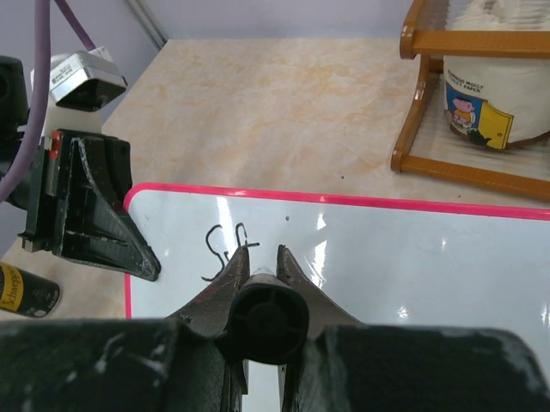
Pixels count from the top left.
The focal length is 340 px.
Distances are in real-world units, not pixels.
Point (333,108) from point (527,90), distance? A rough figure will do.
26 cm
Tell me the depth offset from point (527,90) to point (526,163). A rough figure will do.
7 cm
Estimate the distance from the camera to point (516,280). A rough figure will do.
18 cm
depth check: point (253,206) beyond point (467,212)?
yes
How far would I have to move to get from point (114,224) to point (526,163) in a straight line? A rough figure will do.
43 cm
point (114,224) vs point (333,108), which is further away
point (333,108)
